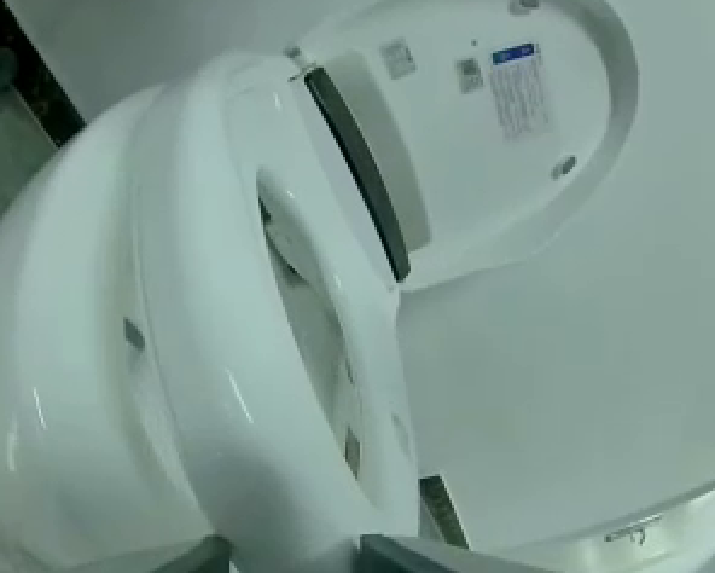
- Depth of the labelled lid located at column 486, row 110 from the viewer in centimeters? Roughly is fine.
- 52 cm.
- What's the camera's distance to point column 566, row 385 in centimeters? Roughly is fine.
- 92 cm.
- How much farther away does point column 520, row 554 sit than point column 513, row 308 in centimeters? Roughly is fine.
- 68 cm.
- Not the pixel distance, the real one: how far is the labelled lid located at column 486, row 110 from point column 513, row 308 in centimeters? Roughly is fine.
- 44 cm.
